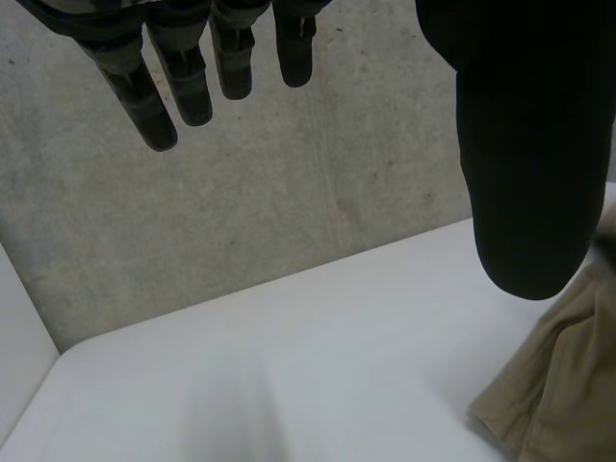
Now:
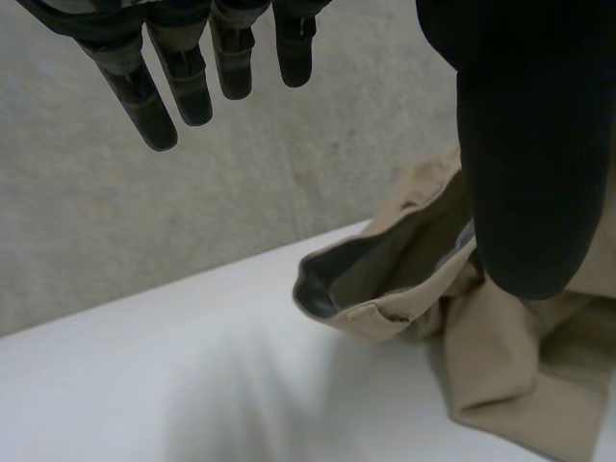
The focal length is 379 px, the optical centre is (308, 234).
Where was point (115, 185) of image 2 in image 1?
[188, 212]
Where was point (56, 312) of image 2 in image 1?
[137, 317]
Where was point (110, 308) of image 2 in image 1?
[181, 315]
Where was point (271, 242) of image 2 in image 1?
[316, 259]
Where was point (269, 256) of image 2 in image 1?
[315, 273]
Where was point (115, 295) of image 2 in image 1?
[185, 303]
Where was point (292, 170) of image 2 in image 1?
[335, 198]
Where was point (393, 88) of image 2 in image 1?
[428, 122]
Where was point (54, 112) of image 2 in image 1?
[141, 153]
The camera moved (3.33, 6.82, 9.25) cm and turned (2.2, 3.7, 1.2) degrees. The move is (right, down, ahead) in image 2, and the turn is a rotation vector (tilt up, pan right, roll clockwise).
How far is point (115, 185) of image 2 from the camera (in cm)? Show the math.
In image 1: (188, 212)
Lens distortion: small
Without the rotation = (188, 212) rotated by (-2.2, -3.7, -1.2) degrees = (160, 229)
Disparity in x = 160 - 115 = 45 px
Pixels from centre = 160 - 308 = -148 px
Depth = (focal length * move right - pixels from centre * move ahead) / disparity = (379 * 3.33 - (-148) * 9.25) / 45 = (1262.07 - (-1369)) / 45 = 2631.07 / 45 = 58.5 cm
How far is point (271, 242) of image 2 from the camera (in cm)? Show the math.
In image 1: (316, 259)
Lens distortion: small
Without the rotation = (316, 259) rotated by (-2.2, -3.7, -1.2) degrees = (292, 274)
Disparity in y = 274 - 242 = 32 px
Pixels from centre = 274 - 234 = 40 px
Depth = (focal length * move down - pixels from centre * move ahead) / disparity = (379 * 6.82 - 40 * 9.25) / 32 = (2584.78 - 370) / 32 = 2214.78 / 32 = 69.2 cm
